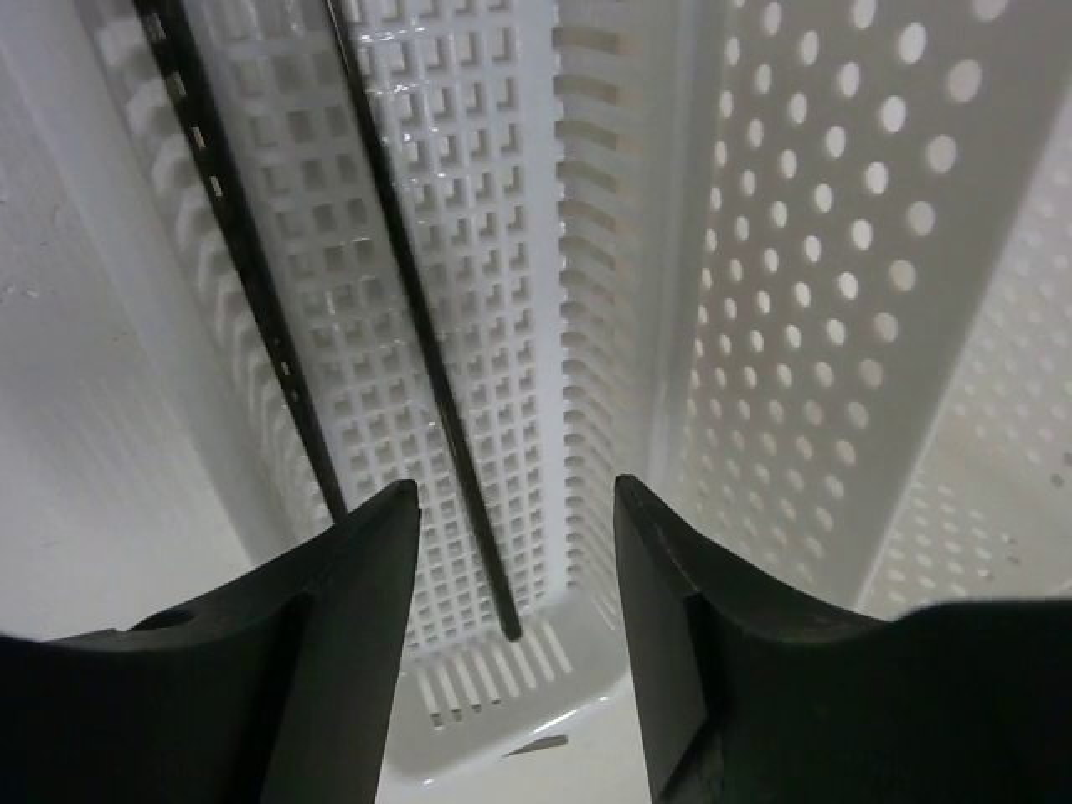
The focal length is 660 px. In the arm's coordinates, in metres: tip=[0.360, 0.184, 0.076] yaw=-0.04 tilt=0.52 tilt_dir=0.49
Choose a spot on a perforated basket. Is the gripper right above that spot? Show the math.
Perforated basket: at (503, 203)
Where the gripper would land: (448, 392)
Offset right in the picture ≈ 0.018 m
Offset up in the picture ≈ 0.050 m
Picture right, in the arm's axes = (cos(yaw), sin(yaw)) = (cos(-0.04), sin(-0.04)) = (0.999, -0.040)
Picture up, in the arm's axes = (-sin(yaw), cos(yaw)) = (0.040, 0.999)
Move = offset right * picture right + offset up * picture up = 0.018 * (0.999, -0.040) + 0.050 * (0.040, 0.999) = (0.020, 0.049) m
New position = tip + move = (0.360, 0.184) + (0.020, 0.049) = (0.380, 0.233) m
Distance to move = sqrt(0.020^2 + 0.049^2) = 0.053 m
Lined up (within 0.02 m)? 0.053 >= 0.02, so no
